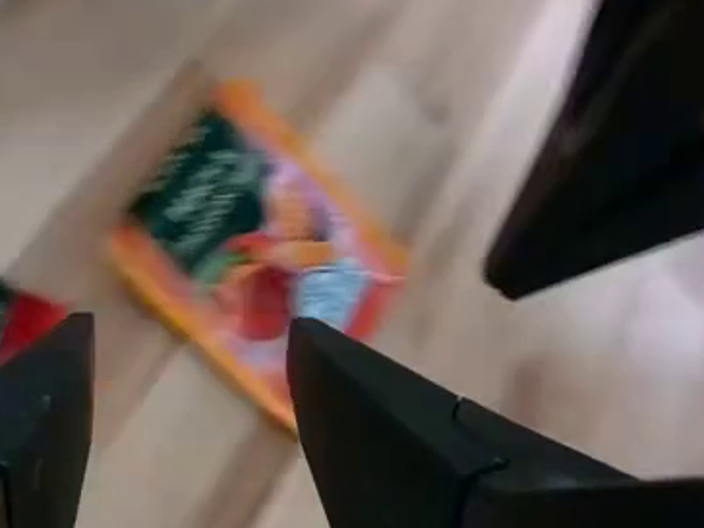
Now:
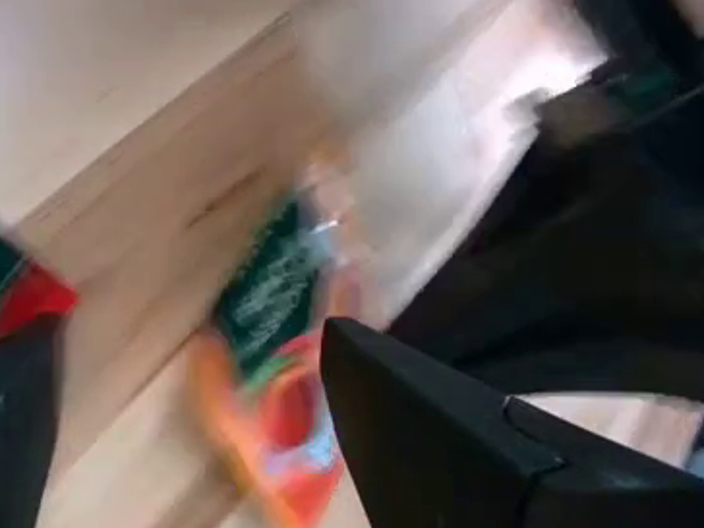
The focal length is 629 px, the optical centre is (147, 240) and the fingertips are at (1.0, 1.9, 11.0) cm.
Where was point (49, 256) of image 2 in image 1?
[40, 285]
